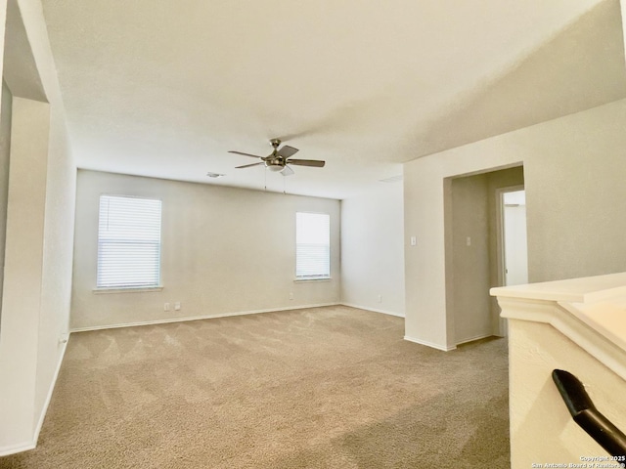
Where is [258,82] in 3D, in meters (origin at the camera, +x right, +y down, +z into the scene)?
(-0.41, -1.14, 2.41)

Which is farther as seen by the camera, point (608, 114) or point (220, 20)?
point (608, 114)

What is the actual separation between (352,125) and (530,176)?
1.79m

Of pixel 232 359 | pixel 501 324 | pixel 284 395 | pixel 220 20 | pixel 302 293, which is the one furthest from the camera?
pixel 302 293

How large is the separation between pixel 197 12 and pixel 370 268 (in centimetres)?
563

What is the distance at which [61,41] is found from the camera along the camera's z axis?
1.95 m

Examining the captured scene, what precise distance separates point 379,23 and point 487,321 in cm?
422

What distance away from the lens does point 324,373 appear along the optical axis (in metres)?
3.12

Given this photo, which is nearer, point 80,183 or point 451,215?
point 451,215

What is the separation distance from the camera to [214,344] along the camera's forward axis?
4152mm

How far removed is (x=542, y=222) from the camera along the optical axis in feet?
9.89

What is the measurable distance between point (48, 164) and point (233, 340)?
299 centimetres

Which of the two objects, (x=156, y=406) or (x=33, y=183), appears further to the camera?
(x=156, y=406)

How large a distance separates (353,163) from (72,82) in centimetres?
322

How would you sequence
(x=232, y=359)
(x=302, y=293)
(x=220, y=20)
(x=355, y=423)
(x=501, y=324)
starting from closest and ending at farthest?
(x=220, y=20) → (x=355, y=423) → (x=232, y=359) → (x=501, y=324) → (x=302, y=293)

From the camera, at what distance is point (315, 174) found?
16.8 feet

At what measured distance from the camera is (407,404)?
97.4 inches

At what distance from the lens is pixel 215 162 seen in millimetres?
4504

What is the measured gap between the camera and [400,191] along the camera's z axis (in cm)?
607

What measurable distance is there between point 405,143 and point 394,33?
1.93 metres

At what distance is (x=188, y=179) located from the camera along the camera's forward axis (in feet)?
18.2

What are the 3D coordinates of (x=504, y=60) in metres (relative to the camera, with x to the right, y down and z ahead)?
(1.24, -1.13, 2.08)

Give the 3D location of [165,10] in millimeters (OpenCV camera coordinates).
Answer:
(-774, -1180, 1690)
